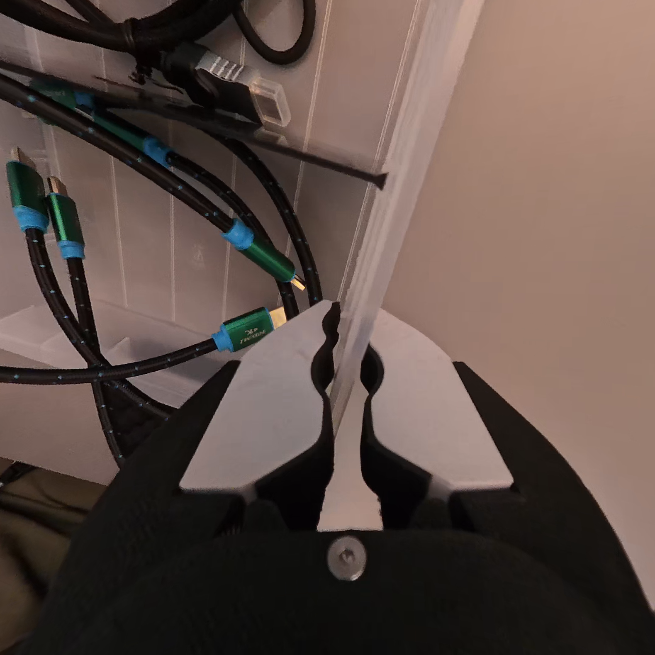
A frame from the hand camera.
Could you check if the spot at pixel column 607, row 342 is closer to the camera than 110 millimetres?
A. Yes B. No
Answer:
B
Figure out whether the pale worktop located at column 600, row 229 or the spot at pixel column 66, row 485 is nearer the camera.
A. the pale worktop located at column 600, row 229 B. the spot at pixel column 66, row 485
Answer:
A
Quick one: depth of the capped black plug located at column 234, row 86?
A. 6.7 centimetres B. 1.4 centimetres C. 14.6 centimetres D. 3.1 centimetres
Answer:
C
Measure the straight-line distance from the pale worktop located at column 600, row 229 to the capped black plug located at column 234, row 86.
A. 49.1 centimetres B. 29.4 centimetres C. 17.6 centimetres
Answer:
C
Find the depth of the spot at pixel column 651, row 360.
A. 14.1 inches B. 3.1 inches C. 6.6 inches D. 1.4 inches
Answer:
C
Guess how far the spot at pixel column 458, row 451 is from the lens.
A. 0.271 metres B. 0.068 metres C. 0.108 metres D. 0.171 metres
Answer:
B
